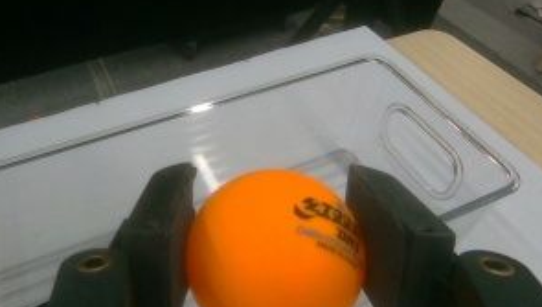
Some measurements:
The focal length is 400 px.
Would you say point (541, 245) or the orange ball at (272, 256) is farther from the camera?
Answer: Point (541, 245)
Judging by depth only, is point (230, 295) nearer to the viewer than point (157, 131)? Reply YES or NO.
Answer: YES
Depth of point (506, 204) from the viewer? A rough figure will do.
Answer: Approximately 26 cm
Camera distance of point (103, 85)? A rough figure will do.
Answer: Approximately 125 cm
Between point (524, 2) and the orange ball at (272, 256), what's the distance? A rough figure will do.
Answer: Approximately 223 cm
